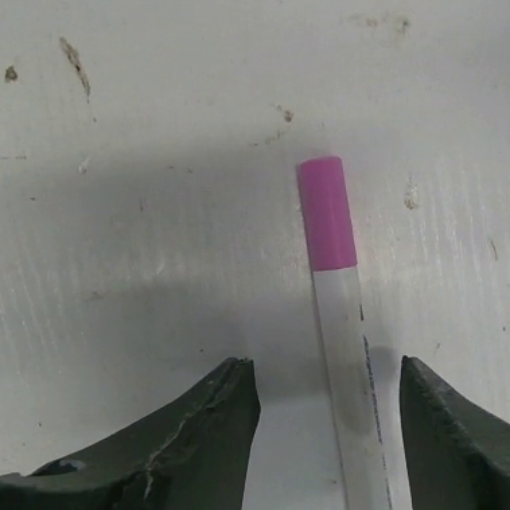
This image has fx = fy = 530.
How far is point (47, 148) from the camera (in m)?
0.14
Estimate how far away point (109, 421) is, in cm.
14.8
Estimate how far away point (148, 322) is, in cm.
14.7
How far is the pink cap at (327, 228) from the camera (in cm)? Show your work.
True size: about 3.0 cm
Edge pixels: (317, 159), (334, 268)
Size in pixels = sqrt((334 - 317)^2 + (268 - 159)^2) = 110 px
Distance from the camera = focal length * true size / size in pixels = 530 * 3.0 / 110 = 14.5 cm
